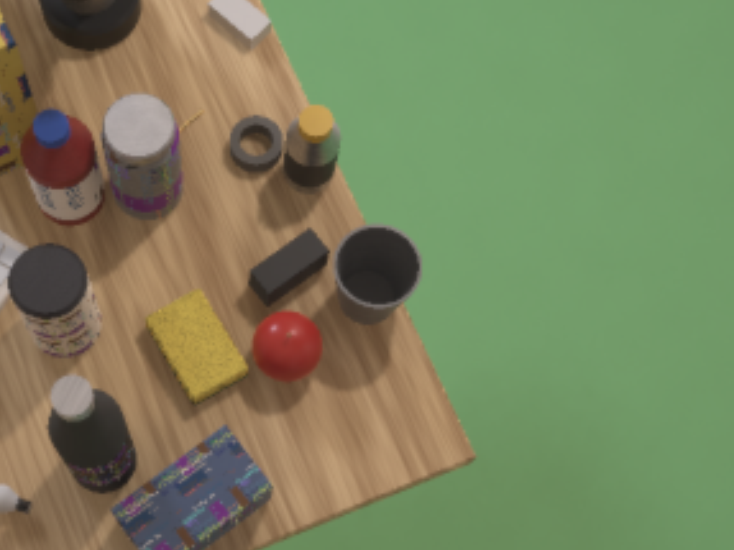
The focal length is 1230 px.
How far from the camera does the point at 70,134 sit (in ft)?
3.376

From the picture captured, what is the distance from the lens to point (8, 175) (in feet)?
3.751

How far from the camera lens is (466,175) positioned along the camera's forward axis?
207.2cm

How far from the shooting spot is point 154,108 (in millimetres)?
1036

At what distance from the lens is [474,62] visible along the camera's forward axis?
214.5 centimetres

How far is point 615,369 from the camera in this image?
198.4 cm
